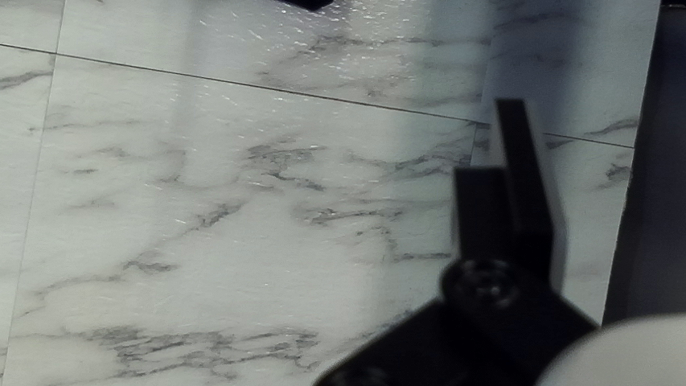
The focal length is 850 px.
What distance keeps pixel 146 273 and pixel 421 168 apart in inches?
8.26

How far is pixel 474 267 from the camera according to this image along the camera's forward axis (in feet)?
0.345

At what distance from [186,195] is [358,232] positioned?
129 millimetres

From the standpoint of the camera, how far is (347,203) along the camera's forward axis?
627mm

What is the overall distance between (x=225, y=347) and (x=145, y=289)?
7.1cm

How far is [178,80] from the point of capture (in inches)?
22.43

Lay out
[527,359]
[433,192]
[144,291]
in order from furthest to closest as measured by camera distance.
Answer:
[433,192]
[144,291]
[527,359]

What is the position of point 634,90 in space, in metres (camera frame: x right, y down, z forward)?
(0.247, -0.087, 0.698)

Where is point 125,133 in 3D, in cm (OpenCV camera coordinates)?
(-14.0, -4.0, 56.5)

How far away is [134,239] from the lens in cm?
57.9

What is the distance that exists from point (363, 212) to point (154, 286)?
6.10 inches

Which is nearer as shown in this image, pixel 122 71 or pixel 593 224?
pixel 122 71

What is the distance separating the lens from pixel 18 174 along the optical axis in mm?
548

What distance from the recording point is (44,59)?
0.540 metres

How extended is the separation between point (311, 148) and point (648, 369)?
0.543 m

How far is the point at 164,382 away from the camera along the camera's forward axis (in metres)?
0.604

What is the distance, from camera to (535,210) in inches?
4.26

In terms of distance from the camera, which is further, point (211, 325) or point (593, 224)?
point (593, 224)

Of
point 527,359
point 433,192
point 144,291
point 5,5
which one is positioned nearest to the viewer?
point 527,359

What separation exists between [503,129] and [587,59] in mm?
588

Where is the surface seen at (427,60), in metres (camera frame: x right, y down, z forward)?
(0.064, -0.099, 0.628)

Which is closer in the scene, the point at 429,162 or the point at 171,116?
the point at 171,116

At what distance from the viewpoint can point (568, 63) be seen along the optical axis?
2.204ft
